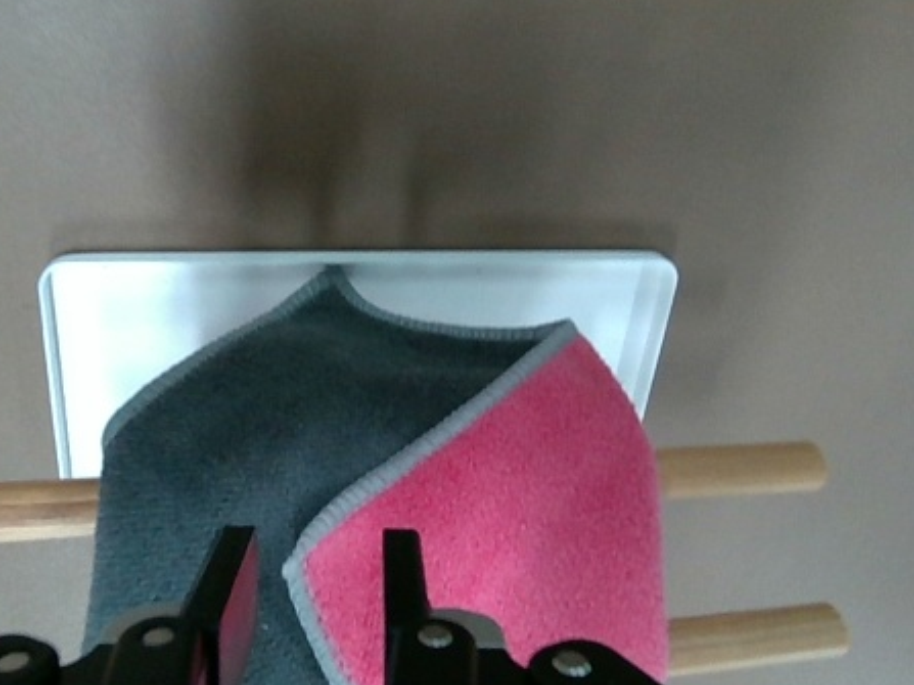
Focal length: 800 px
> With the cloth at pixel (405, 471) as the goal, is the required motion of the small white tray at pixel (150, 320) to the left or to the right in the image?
right
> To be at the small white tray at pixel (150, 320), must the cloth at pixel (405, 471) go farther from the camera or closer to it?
farther
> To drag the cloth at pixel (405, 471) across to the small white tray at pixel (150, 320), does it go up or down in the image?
up
